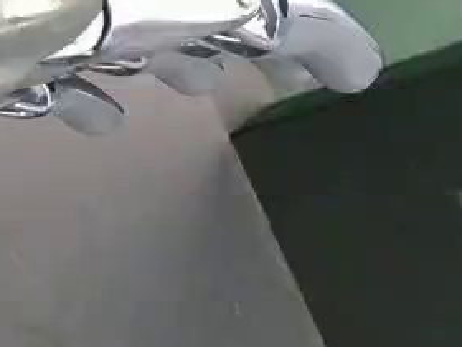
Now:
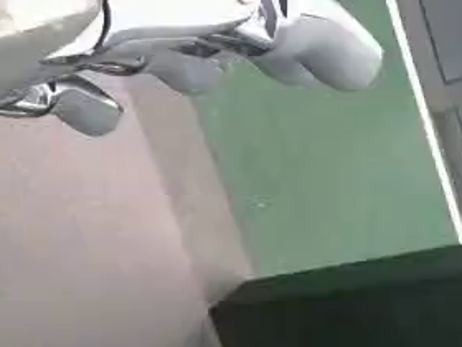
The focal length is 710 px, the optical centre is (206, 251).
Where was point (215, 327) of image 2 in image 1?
[236, 153]
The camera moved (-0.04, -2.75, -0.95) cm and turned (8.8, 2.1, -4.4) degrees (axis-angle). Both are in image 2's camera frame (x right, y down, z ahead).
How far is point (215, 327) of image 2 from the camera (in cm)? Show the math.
In image 1: (236, 153)
Lens distortion: small
Corrected for the turn = (236, 153) rotated by (-8.8, -2.1, 4.4) degrees = (213, 264)
Disparity in y = 264 - 327 = -63 px
Pixels from centre = 264 - 251 = 13 px
Depth = (focal length * move down - pixels from centre * move ahead) / disparity = (710 * (-2.75) - 13 * (-0.95)) / (-63) = (-1952.5 - (-12.35)) / (-63) = -1940.15 / (-63) = 30.8 cm
